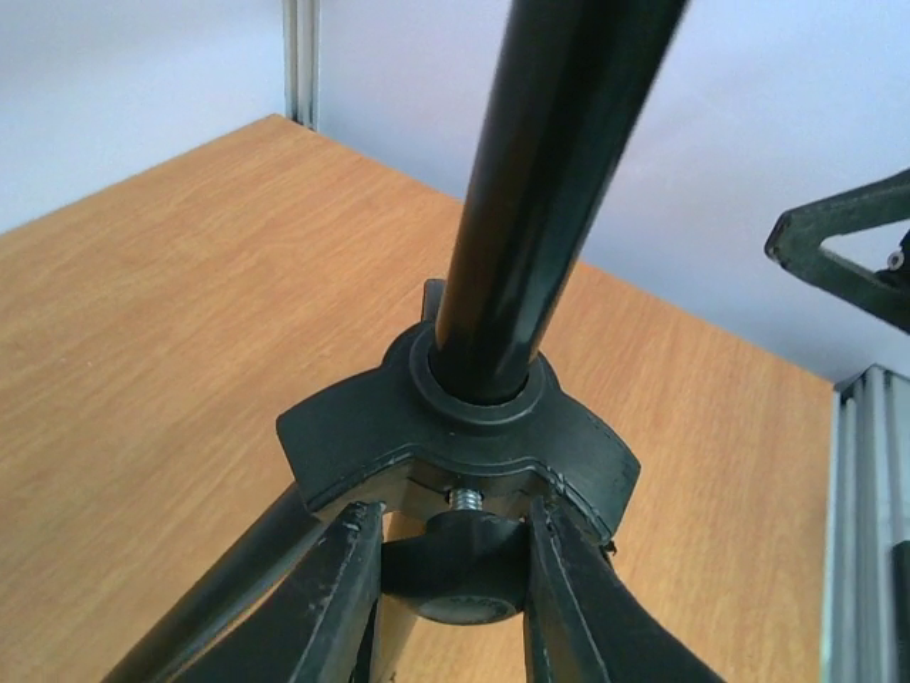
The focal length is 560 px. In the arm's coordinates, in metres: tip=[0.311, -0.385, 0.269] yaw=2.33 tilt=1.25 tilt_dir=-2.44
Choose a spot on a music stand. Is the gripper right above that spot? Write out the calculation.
Music stand: at (548, 171)
Spot straight below the gripper: (454, 534)
Offset right in the picture ≈ 0.001 m
Offset up in the picture ≈ 0.020 m
Picture right, in the arm's axes = (cos(yaw), sin(yaw)) = (cos(2.33), sin(2.33)) = (-0.688, 0.725)
Picture up, in the arm's axes = (-sin(yaw), cos(yaw)) = (-0.725, -0.688)
Move = offset right × picture right + offset up × picture up = 0.001 × (-0.688, 0.725) + 0.020 × (-0.725, -0.688) = (-0.015, -0.013) m
Goal = tip + move = (0.311, -0.385) + (-0.015, -0.013) = (0.296, -0.398) m
Distance to move = √((-0.015)² + (-0.013)²) = 0.01985 m
Lined up (within 0.02 m)? 0.01985 < 0.02, so yes
